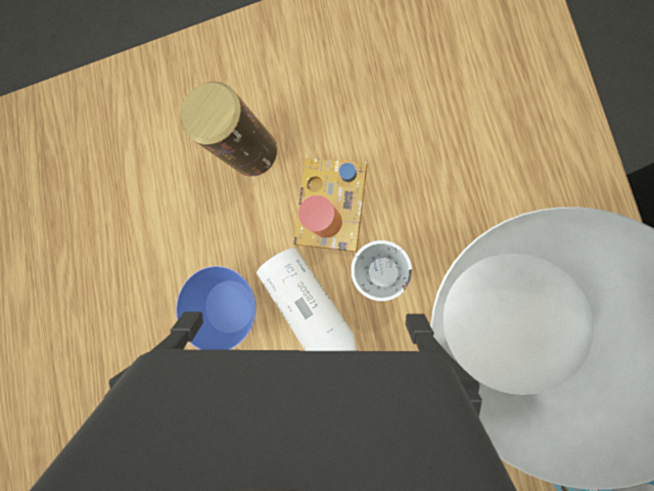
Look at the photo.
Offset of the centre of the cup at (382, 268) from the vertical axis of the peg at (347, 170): 12.5 centimeters
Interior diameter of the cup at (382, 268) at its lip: 5.5 centimeters
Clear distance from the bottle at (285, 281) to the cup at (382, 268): 4.2 centimeters
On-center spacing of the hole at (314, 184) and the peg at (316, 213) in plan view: 5.0 centimeters
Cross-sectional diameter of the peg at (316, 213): 3.9 centimeters
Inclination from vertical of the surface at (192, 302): 25 deg
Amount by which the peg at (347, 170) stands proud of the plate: 1.5 centimeters
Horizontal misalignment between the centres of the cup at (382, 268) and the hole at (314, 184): 13.6 centimeters
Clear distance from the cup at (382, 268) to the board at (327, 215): 1.8 centimeters
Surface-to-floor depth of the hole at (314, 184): 1.1 centimeters
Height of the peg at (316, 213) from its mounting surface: 5.9 centimeters
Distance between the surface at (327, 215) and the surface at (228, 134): 12.7 centimeters
